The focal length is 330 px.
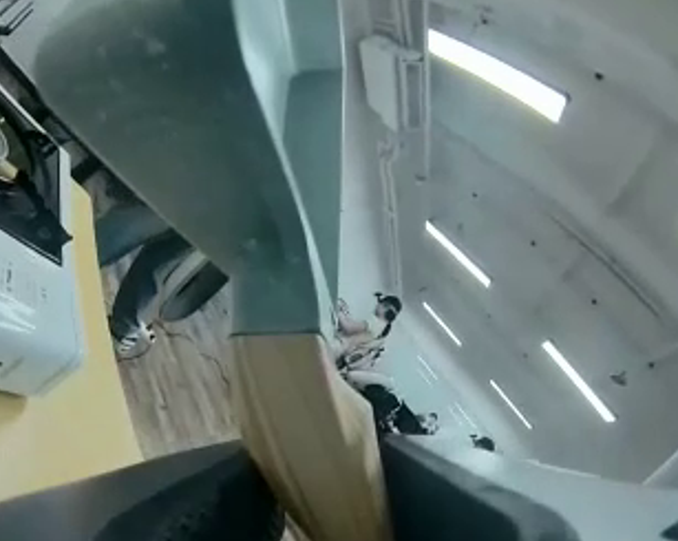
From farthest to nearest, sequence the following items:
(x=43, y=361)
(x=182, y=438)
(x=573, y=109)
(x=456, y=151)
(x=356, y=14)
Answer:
1. (x=456, y=151)
2. (x=356, y=14)
3. (x=573, y=109)
4. (x=182, y=438)
5. (x=43, y=361)

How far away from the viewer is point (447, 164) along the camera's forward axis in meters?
4.283

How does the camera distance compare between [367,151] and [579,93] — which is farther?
[367,151]

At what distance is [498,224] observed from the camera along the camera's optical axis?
4156 mm

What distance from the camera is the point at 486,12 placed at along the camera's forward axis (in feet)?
6.729

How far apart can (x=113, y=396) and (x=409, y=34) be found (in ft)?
11.546

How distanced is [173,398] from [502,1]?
11.255 feet

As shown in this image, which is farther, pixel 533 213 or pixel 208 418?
pixel 533 213

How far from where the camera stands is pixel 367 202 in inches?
201.78

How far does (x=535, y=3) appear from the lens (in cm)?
168.6

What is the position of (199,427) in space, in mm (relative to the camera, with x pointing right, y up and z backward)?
(-839, -954, -1810)

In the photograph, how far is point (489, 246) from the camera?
182.28 inches

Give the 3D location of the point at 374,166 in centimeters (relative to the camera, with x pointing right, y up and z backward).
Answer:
(50.9, 148.4, -465.7)

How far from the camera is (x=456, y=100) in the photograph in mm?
3256

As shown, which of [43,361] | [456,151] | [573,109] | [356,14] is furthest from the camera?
[456,151]

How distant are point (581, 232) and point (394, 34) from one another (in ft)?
8.730

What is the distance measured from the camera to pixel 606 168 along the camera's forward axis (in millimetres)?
2211

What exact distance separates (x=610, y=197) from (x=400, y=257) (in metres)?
4.004

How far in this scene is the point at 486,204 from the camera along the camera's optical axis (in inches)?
162.01

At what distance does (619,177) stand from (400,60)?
2108 mm

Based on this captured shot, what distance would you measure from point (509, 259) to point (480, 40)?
2.902m

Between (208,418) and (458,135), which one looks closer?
(208,418)

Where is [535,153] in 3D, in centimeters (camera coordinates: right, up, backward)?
(182.8, 109.1, -279.9)
